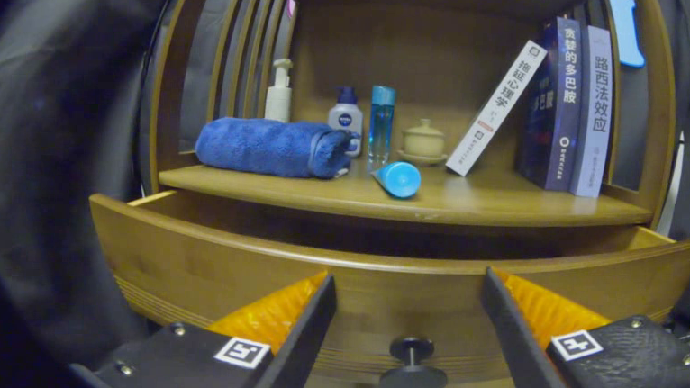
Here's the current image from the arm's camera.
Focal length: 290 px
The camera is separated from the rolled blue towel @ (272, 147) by 29.4 cm.
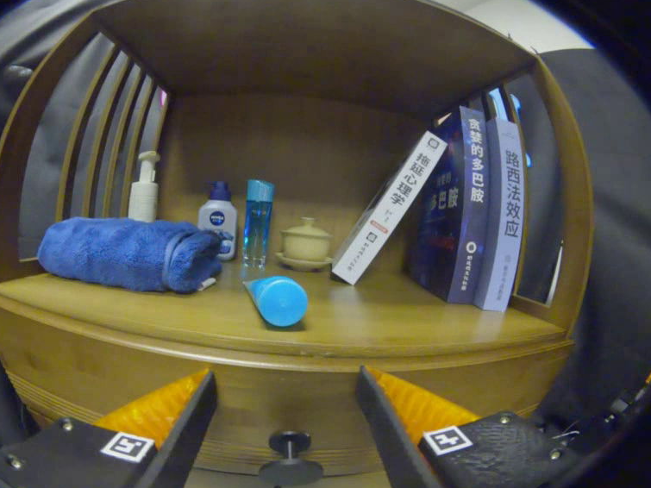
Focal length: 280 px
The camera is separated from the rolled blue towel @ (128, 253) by 18.2 cm.
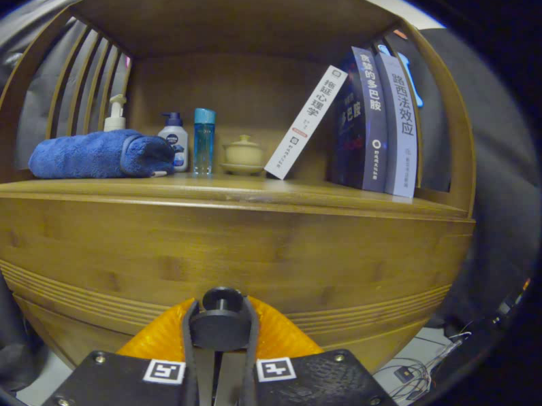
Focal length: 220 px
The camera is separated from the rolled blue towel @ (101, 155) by 16.7 cm.
